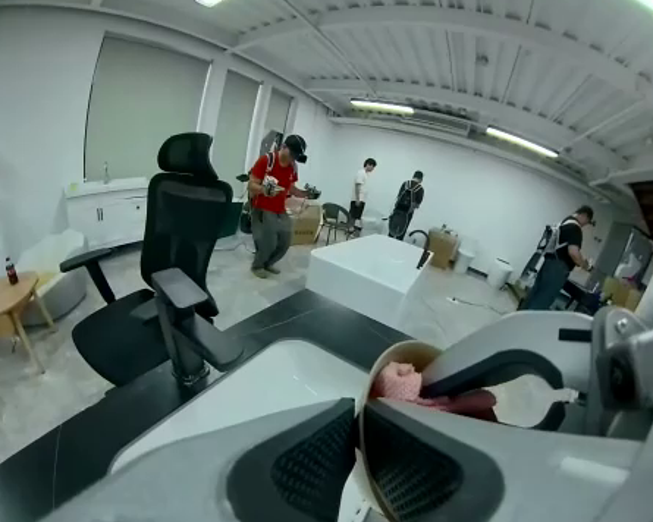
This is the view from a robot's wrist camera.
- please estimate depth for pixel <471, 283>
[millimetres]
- About 3563 mm
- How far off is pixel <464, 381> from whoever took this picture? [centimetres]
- About 9.5 cm
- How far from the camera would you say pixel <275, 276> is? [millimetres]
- About 2490 mm
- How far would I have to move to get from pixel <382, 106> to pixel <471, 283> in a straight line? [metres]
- About 3.810 m
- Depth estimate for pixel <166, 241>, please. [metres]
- About 0.941 m
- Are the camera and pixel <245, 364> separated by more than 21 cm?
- Yes
